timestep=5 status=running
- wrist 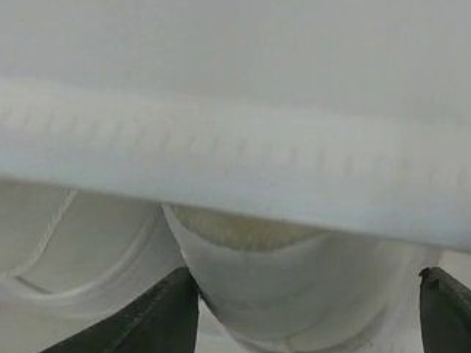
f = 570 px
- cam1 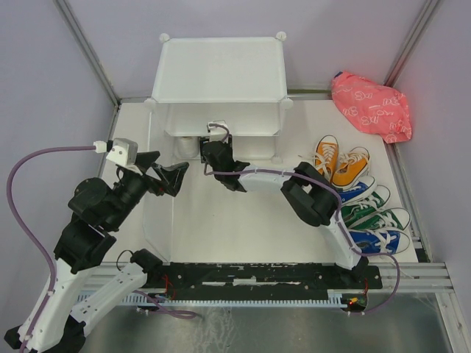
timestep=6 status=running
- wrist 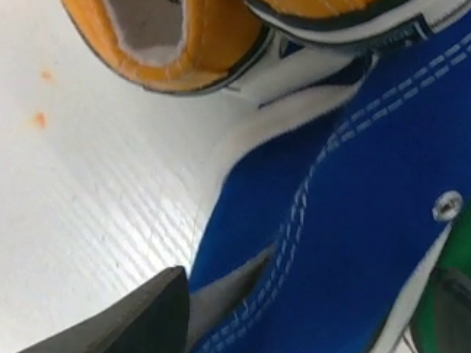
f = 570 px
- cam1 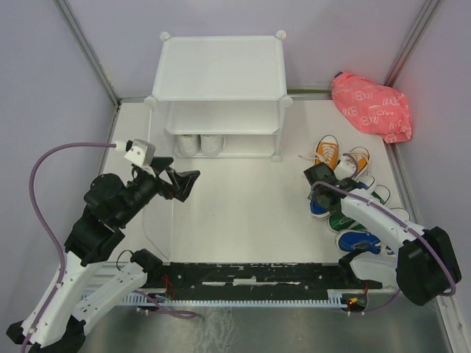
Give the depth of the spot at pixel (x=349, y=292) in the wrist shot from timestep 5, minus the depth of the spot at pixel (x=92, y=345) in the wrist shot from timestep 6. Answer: 2.6 centimetres
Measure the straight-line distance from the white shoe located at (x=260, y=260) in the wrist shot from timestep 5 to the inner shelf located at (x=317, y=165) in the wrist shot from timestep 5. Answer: 2.9 centimetres
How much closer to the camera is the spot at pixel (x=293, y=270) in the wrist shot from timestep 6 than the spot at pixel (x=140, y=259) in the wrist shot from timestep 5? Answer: 6.2 centimetres
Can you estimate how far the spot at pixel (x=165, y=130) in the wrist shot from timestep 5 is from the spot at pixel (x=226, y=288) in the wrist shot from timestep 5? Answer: 4.3 centimetres
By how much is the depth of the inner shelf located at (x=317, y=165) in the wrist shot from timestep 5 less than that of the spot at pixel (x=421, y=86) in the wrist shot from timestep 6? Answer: 4.3 centimetres
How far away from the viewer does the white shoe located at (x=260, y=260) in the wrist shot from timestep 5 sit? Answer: 10.1 centimetres
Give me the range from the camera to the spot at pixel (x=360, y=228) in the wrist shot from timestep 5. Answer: 7.4 centimetres
